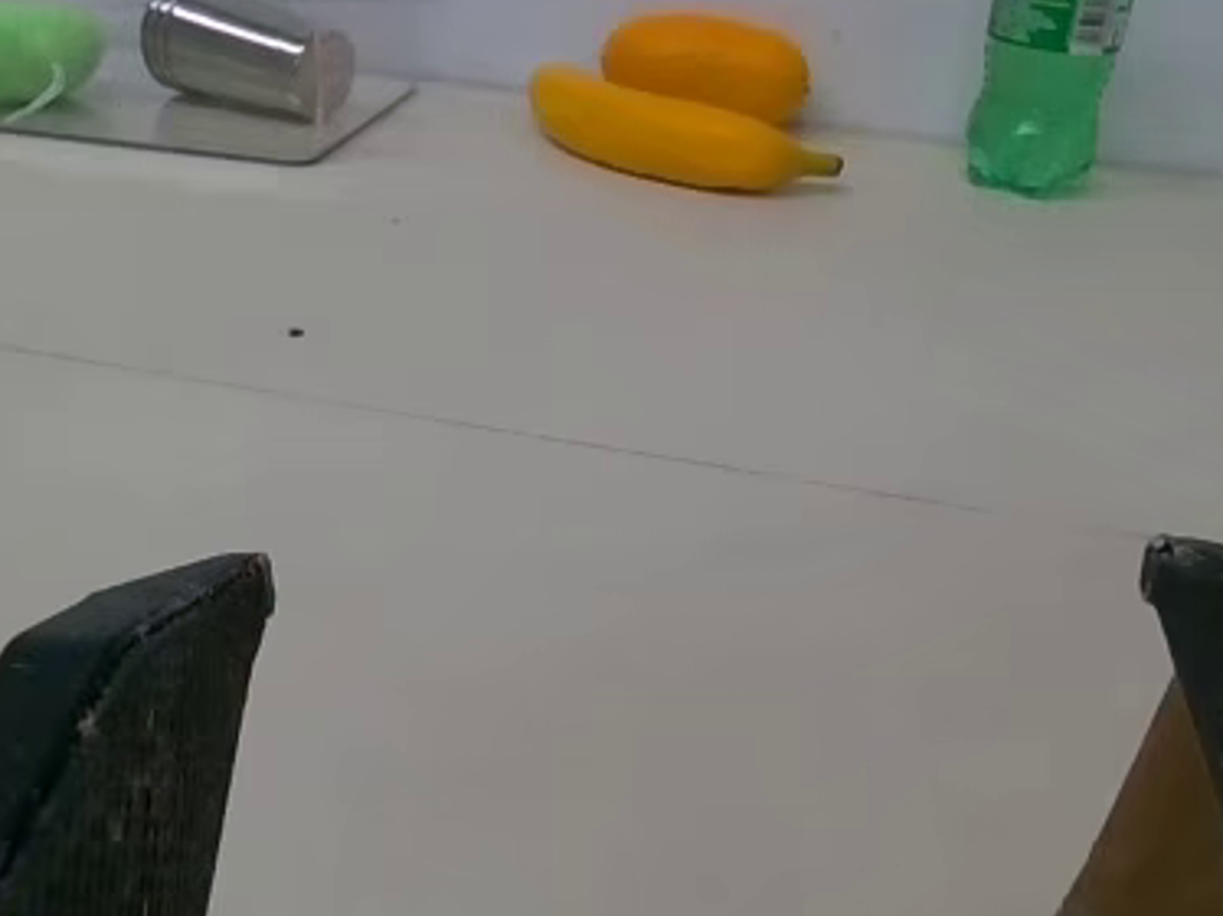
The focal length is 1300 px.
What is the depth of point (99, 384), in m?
0.386
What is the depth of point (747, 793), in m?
0.252
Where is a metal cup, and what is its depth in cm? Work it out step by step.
Pixel: (223, 47)
Edges: (145, 17), (350, 85)
Size in pixels = √((350 − 145)² + (85 − 17)²) = 216 px
Physical size ≈ 10.3 cm
Distance = focal length × physical size ÷ size in pixels = 1300 × 10.3 ÷ 216 = 62.0 cm
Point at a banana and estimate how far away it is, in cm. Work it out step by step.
Pixel: (639, 132)
Edges: (671, 181), (693, 102)
Size in pixels = √((693 − 671)² + (181 − 102)²) = 82 px
Physical size ≈ 3.8 cm
Distance = focal length × physical size ÷ size in pixels = 1300 × 3.8 ÷ 82 = 60.2 cm
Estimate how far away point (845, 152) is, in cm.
67.1
